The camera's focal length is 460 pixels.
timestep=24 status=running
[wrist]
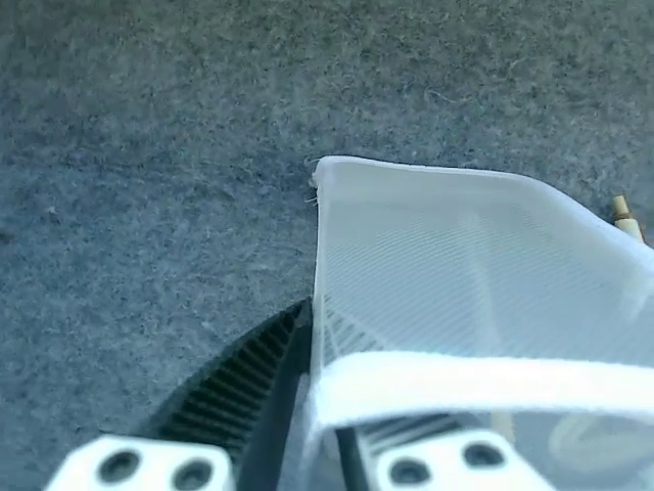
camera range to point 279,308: 26.6 centimetres.
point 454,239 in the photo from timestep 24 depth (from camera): 25.2 centimetres.
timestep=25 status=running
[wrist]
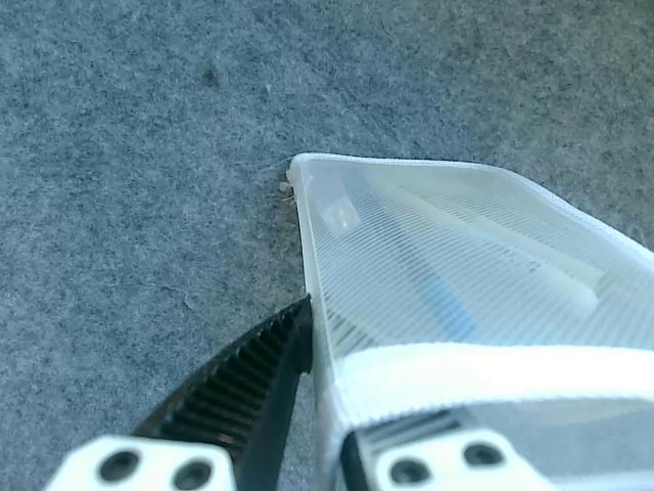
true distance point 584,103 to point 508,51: 5.7 centimetres.
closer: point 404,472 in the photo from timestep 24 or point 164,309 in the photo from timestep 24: Point 404,472 in the photo from timestep 24.
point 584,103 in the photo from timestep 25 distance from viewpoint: 28.7 centimetres.
